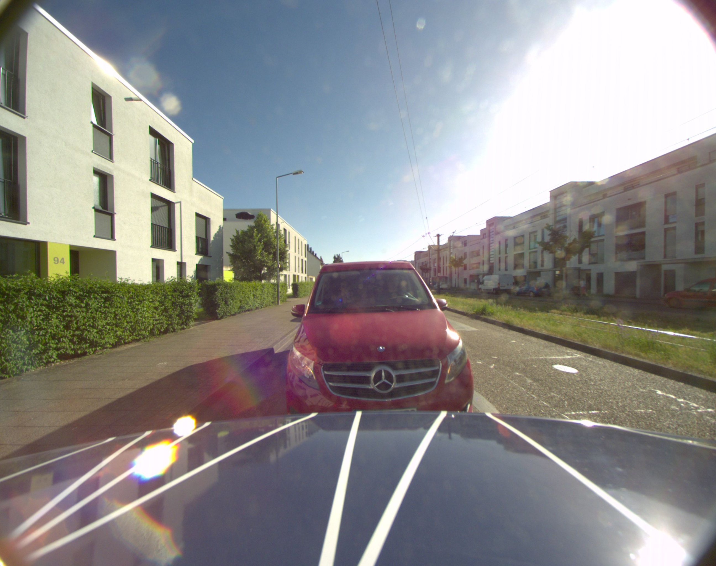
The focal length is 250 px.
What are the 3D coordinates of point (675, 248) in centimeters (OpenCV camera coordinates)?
(2510, -296, 1994)

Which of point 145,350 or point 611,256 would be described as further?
point 611,256

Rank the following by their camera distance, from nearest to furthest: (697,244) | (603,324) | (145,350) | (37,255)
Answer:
(145,350), (37,255), (603,324), (697,244)

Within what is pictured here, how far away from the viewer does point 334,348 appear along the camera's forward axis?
240cm

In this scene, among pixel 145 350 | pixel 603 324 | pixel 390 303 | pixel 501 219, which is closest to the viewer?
pixel 390 303

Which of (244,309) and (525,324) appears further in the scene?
(244,309)

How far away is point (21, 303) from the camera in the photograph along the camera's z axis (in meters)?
3.89

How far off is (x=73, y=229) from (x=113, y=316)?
16.5ft

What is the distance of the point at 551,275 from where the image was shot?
32.4 metres

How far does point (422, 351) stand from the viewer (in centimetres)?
232

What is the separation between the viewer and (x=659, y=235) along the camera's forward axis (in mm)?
21029

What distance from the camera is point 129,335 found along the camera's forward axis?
19.1ft

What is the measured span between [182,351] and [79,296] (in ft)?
6.77

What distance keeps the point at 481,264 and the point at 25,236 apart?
58084 millimetres

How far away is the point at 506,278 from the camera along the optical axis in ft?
101

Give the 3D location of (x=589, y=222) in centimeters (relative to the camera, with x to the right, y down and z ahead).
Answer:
(2499, -688, 2736)

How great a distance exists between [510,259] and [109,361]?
47011 millimetres

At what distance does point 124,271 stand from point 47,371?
6393mm

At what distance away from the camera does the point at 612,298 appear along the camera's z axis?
21630mm

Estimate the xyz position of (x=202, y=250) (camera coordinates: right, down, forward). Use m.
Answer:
(-9.34, -2.07, 14.92)

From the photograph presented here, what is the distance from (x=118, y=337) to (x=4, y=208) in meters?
6.00

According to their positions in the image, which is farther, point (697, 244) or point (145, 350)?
point (697, 244)

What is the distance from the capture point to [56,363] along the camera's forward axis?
176 inches
